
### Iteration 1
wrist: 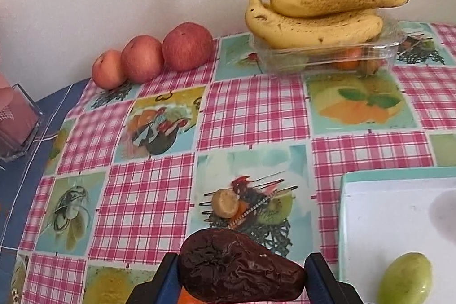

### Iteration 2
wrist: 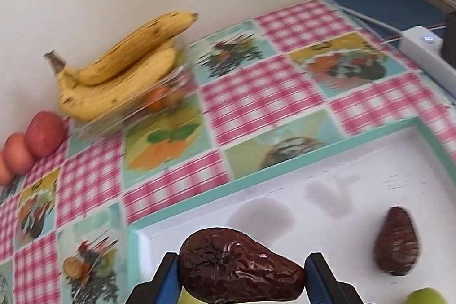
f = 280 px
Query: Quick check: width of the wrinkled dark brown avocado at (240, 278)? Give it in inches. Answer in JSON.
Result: {"value_in": 1.2}
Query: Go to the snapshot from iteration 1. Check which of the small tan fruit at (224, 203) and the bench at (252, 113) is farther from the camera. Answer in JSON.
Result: {"value": "bench"}
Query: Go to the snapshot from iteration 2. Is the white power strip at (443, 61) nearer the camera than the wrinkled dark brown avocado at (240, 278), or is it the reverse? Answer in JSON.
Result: {"value": "wrinkled dark brown avocado"}
